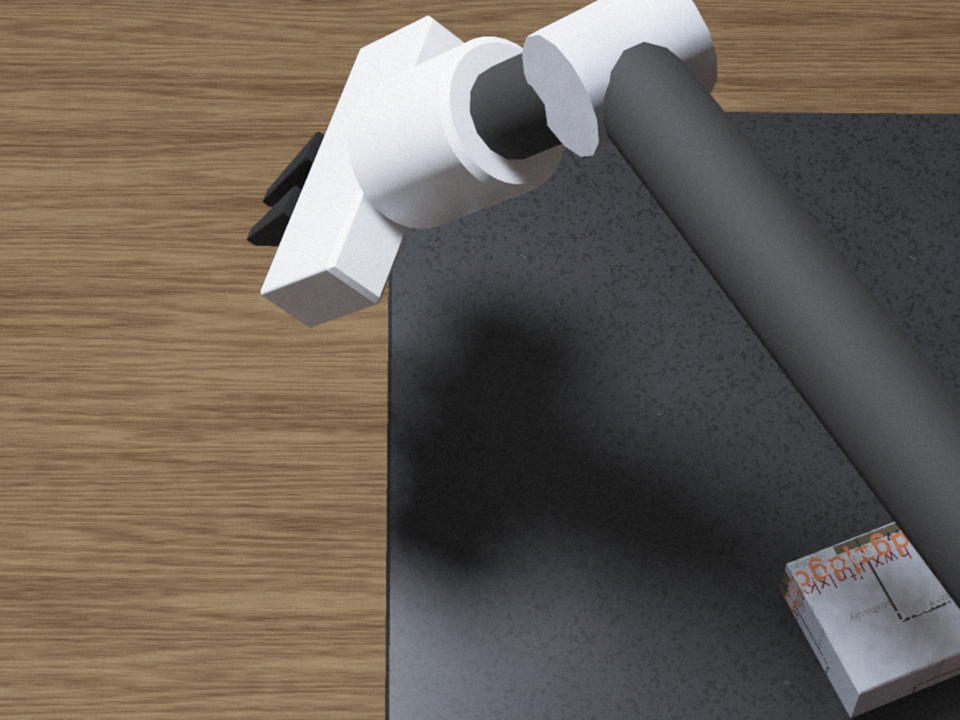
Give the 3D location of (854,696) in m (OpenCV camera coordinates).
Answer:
(0.169, 0.152, 1.153)

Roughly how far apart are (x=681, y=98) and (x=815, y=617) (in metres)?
0.321

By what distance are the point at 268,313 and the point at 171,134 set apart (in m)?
0.230

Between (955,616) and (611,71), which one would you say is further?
(955,616)

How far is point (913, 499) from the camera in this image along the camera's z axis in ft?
2.599

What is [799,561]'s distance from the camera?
1180mm

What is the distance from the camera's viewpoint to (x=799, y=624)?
3.909ft

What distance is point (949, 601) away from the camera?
3.841 ft

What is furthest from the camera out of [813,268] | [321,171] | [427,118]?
[321,171]

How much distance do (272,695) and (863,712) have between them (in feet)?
3.536

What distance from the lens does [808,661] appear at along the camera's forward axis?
118.3cm

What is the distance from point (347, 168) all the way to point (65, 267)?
4.408 feet

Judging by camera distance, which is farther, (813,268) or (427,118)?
(427,118)

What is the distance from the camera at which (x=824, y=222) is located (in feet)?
4.312

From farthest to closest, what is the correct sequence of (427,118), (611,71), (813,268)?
1. (427,118)
2. (611,71)
3. (813,268)

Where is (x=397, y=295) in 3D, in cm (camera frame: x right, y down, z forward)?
(-4.1, -3.2, 128.4)

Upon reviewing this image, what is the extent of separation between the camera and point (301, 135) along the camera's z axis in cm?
249.3

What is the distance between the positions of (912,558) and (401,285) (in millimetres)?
291

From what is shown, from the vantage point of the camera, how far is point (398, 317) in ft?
4.188

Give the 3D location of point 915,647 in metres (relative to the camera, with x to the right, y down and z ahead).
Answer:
(0.197, 0.130, 1.158)

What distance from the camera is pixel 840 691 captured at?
1169 mm

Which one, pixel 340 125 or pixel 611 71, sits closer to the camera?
pixel 611 71
